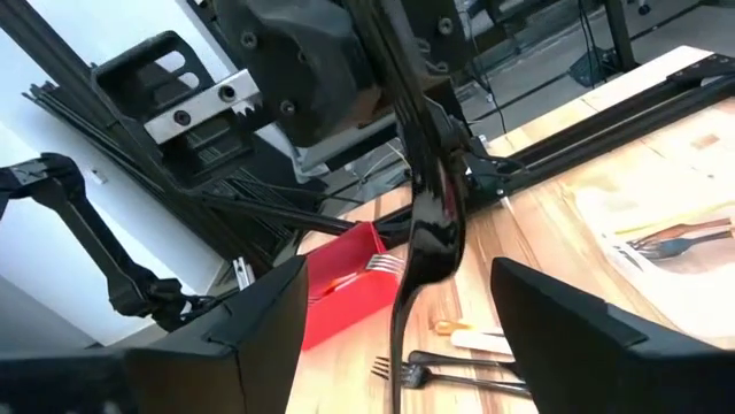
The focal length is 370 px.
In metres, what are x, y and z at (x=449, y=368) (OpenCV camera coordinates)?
(0.077, 0.165, 0.377)

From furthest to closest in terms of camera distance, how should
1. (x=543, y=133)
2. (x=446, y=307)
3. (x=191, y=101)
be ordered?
1. (x=543, y=133)
2. (x=446, y=307)
3. (x=191, y=101)

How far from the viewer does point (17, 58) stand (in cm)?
234.2

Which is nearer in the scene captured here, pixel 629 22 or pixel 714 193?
pixel 714 193

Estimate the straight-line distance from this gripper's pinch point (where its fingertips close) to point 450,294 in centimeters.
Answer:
36.8

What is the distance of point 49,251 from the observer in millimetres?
2662

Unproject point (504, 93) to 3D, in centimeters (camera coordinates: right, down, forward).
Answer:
(102.0, -88.1, 290.0)

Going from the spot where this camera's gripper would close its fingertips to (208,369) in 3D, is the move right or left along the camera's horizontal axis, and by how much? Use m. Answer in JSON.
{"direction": "left", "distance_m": 0.033}

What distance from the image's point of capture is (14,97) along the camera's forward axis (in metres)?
2.291

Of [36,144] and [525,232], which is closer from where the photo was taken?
[525,232]

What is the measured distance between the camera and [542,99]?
251.3 cm

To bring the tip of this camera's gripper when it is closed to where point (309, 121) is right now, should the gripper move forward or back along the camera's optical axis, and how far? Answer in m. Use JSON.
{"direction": "forward", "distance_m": 0.023}

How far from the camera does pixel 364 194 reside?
2.731 metres

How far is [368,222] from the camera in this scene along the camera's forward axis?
57.3 cm

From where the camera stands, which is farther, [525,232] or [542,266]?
[525,232]

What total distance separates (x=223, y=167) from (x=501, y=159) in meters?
0.496

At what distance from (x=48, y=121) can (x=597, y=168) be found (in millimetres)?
3128

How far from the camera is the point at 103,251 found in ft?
2.008

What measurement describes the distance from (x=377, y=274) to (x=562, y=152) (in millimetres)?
316

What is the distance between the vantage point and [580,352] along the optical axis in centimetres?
6.9

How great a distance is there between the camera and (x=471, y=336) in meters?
0.388

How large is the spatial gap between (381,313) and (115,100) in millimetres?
412

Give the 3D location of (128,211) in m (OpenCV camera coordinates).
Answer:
(-1.772, 0.033, 2.646)

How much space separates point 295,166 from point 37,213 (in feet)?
6.071

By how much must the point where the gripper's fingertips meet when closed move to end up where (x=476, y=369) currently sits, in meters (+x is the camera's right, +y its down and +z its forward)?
(0.088, 0.141, 0.251)

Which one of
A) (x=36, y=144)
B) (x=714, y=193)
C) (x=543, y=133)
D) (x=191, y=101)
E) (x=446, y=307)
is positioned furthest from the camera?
(x=36, y=144)

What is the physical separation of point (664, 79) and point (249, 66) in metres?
0.637
